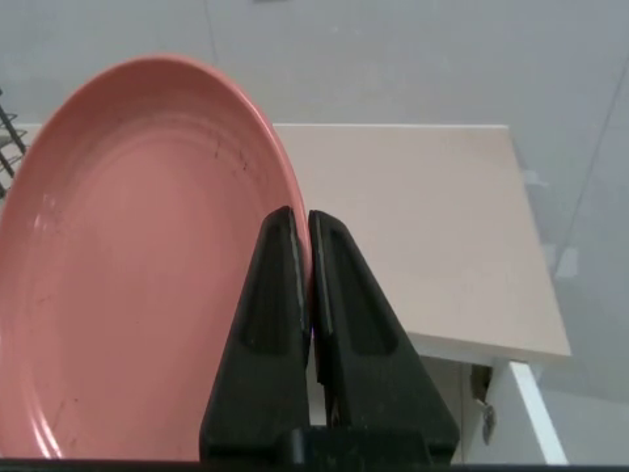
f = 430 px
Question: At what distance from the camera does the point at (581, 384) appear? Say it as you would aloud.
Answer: one thousand two hundred seventy-one millimetres

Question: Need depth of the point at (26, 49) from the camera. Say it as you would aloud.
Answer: one thousand sixty-one millimetres

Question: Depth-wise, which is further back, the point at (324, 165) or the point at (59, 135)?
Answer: the point at (324, 165)

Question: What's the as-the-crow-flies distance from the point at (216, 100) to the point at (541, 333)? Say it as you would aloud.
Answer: four hundred eighty millimetres

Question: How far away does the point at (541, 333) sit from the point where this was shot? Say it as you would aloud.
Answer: five hundred five millimetres

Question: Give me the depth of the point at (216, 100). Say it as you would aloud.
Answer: one hundred fifty-three millimetres

